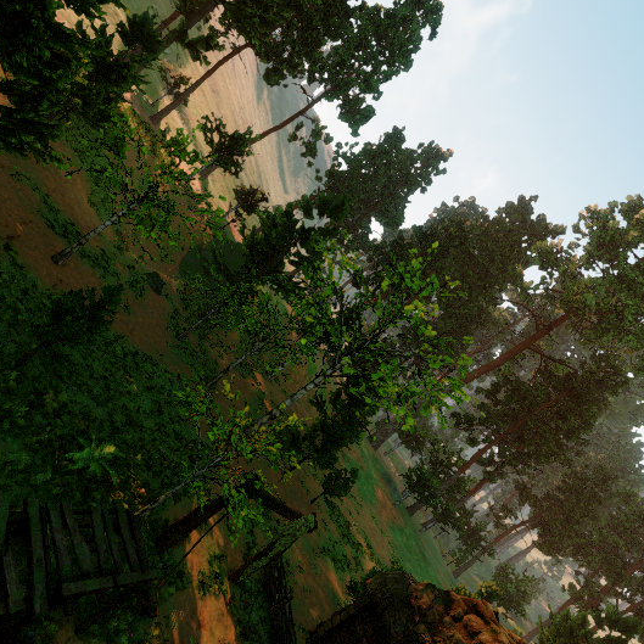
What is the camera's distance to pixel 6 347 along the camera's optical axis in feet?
35.4

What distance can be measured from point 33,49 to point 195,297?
74.5 ft

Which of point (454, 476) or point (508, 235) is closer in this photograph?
point (454, 476)

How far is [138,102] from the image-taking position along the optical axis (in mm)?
33666

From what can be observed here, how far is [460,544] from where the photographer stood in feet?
176

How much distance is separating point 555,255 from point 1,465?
172 feet

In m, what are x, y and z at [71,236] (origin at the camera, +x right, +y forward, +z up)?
(-12.00, 17.91, 4.11)

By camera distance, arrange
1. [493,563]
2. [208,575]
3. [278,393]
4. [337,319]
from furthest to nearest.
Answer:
[493,563] > [278,393] > [337,319] > [208,575]

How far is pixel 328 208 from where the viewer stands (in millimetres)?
27166

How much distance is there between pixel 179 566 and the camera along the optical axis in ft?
39.9

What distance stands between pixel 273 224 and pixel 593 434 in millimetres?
75288

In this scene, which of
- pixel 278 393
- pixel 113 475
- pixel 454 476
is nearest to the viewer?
pixel 113 475

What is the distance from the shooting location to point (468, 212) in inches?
2720

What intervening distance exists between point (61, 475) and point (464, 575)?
66975 millimetres

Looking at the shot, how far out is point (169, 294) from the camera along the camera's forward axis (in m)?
26.8

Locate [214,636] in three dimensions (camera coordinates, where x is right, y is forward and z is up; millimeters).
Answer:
(-3211, 11932, -9287)

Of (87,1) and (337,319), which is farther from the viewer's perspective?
(337,319)

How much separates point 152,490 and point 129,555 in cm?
487

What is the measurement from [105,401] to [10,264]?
5.51 metres

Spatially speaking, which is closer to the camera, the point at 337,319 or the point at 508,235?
the point at 337,319

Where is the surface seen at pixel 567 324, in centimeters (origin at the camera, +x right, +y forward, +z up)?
(3295, 5398, -14)

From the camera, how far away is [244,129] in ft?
226

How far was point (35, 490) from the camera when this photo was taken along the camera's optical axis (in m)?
8.81
